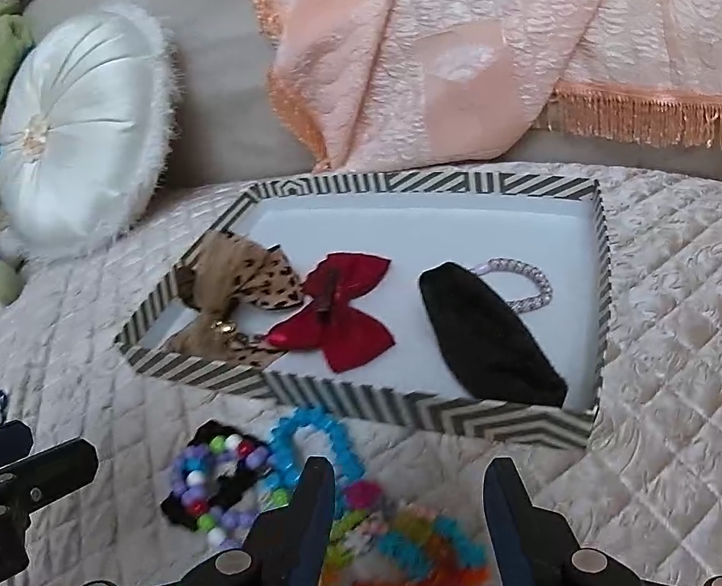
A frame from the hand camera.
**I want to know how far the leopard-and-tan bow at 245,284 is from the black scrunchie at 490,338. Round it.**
Approximately 17 cm.

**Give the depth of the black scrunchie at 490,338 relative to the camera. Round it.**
23 cm from the camera.

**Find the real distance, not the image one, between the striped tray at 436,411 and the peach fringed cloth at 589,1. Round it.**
Looks like 38 cm.

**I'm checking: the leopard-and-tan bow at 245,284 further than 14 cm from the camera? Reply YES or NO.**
YES

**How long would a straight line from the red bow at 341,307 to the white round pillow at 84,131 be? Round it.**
I'd say 45 cm.

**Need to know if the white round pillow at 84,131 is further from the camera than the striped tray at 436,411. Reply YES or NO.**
YES

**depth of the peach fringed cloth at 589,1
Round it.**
Approximately 33 cm.

